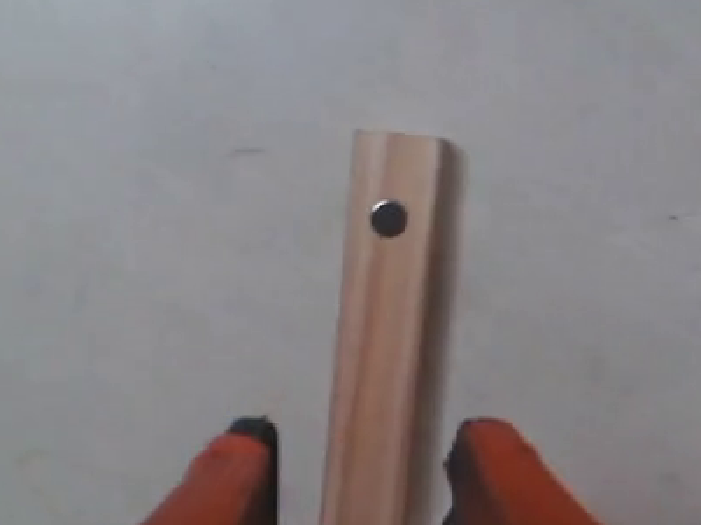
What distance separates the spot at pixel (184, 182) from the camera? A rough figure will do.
18 cm.

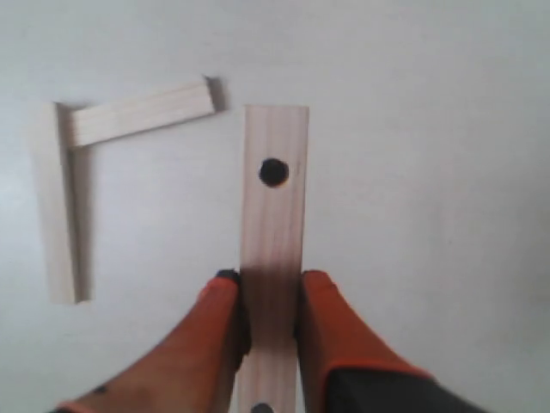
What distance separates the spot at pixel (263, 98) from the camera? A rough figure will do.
21 cm.

